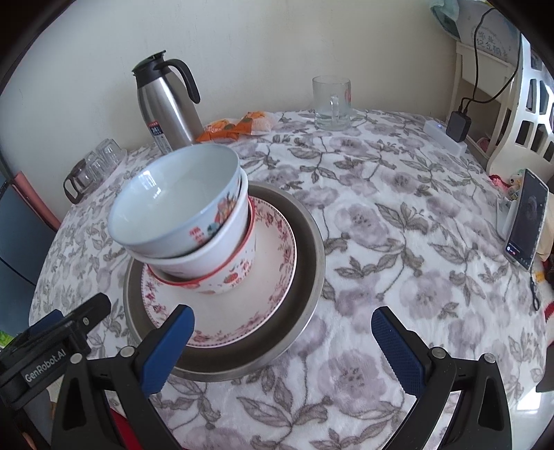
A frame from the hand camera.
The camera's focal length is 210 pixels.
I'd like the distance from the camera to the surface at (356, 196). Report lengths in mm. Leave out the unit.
297

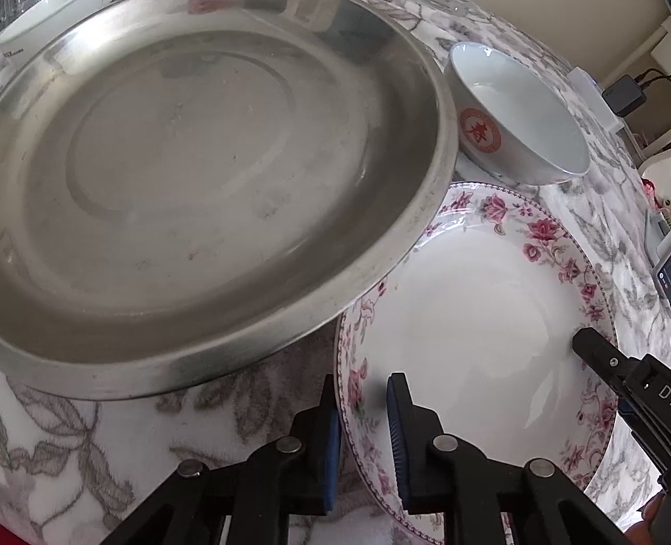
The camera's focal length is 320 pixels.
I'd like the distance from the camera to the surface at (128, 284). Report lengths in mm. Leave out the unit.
97

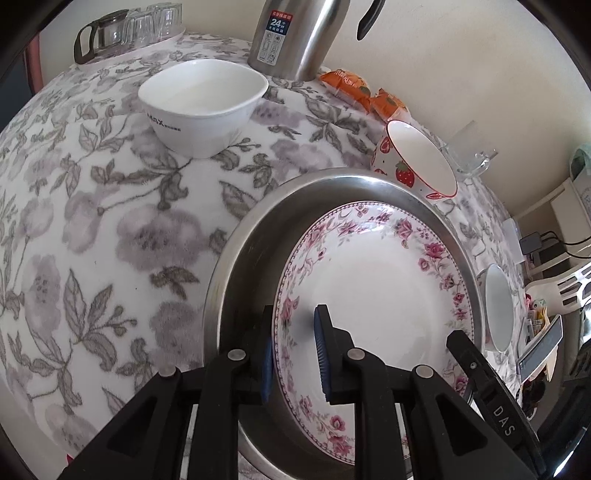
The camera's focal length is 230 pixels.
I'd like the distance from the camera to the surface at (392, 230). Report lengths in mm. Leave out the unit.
168

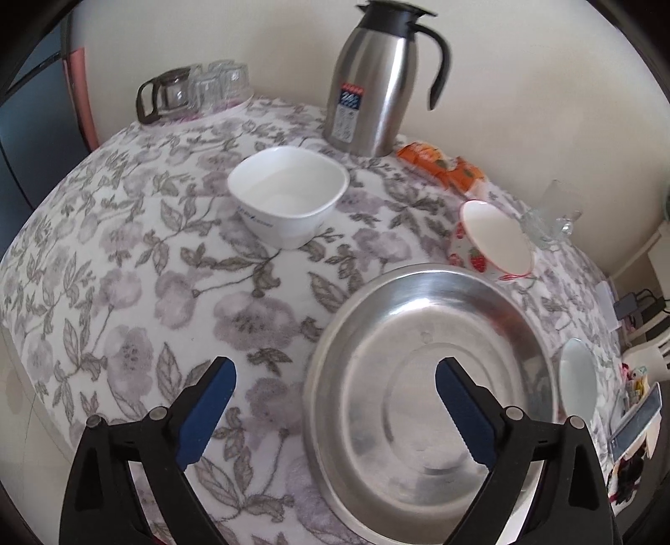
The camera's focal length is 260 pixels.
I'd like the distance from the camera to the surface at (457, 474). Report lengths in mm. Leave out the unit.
152

